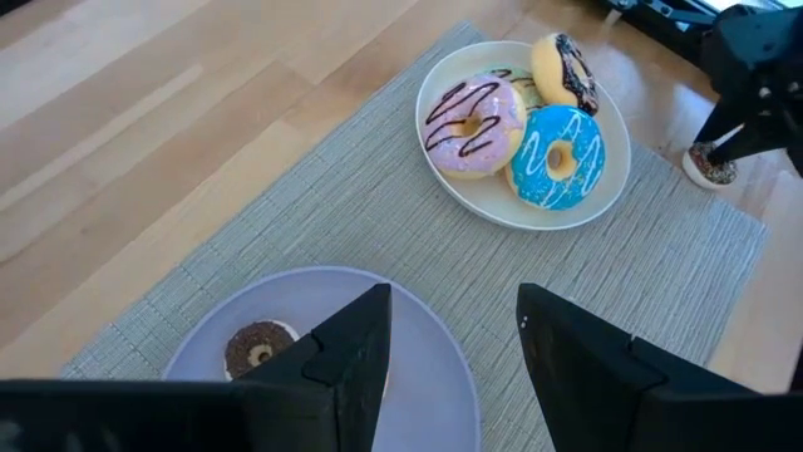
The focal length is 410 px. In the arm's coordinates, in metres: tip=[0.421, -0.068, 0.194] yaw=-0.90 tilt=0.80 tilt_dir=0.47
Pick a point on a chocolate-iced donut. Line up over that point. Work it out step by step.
Chocolate-iced donut: at (563, 68)
Spot straight below the gripper: (363, 371)
Error right in the image ≈ 0.143 m
Error up in the image ≈ 0.229 m
Image right, in the arm's axes = (cos(yaw), sin(yaw)) = (cos(-0.90), sin(-0.90)) = (0.622, -0.783)
Image up, in the arm's axes = (-sin(yaw), cos(yaw)) = (0.783, 0.622)
Move = error right × image right + error up × image up = 0.143 × (0.622, -0.783) + 0.229 × (0.783, 0.622) = (0.268, 0.030) m
Target = tip + move = (0.421, -0.068) + (0.268, 0.030) = (0.689, -0.038) m
Distance to move = √(0.268² + 0.030²) = 0.270 m
Lined up to begin with (within 0.02 m)? 0.270 ≥ 0.02, so no
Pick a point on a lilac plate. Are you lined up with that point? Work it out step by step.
Lilac plate: at (414, 378)
Spot straight below the gripper: (363, 371)
Error right in the image ≈ 0.033 m
Error up in the image ≈ -0.005 m
Image right, in the arm's axes = (cos(yaw), sin(yaw)) = (cos(-0.90), sin(-0.90)) = (0.622, -0.783)
Image up, in the arm's axes = (-sin(yaw), cos(yaw)) = (0.783, 0.622)
Move = error right × image right + error up × image up = 0.033 × (0.622, -0.783) + (-0.005) × (0.783, 0.622) = (0.017, -0.029) m
Target = tip + move = (0.421, -0.068) + (0.017, -0.029) = (0.438, -0.097) m
Distance to move = √(0.017² + (-0.029)²) = 0.034 m
Lined up (within 0.02 m)? 0.034 ≥ 0.02, so no
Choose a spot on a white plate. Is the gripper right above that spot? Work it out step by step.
White plate: at (502, 205)
Spot straight below the gripper: (363, 371)
Error right in the image ≈ 0.105 m
Error up in the image ≈ 0.130 m
Image right, in the arm's axes = (cos(yaw), sin(yaw)) = (cos(-0.90), sin(-0.90)) = (0.622, -0.783)
Image up, in the arm's axes = (-sin(yaw), cos(yaw)) = (0.783, 0.622)
Move = error right × image right + error up × image up = 0.105 × (0.622, -0.783) + 0.130 × (0.783, 0.622) = (0.167, -0.001) m
Target = tip + move = (0.421, -0.068) + (0.167, -0.001) = (0.588, -0.069) m
Distance to move = √(0.167² + (-0.001)²) = 0.167 m
Lined up (within 0.02 m)? 0.167 ≥ 0.02, so no
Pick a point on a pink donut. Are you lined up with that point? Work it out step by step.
Pink donut: at (473, 124)
Spot straight below the gripper: (363, 371)
Error right in the image ≈ 0.073 m
Error up in the image ≈ 0.182 m
Image right, in the arm's axes = (cos(yaw), sin(yaw)) = (cos(-0.90), sin(-0.90)) = (0.622, -0.783)
Image up, in the arm's axes = (-sin(yaw), cos(yaw)) = (0.783, 0.622)
Move = error right × image right + error up × image up = 0.073 × (0.622, -0.783) + 0.182 × (0.783, 0.622) = (0.188, 0.056) m
Target = tip + move = (0.421, -0.068) + (0.188, 0.056) = (0.609, -0.012) m
Distance to move = √(0.188² + 0.056²) = 0.196 m
Lined up (within 0.02 m)? 0.196 ≥ 0.02, so no
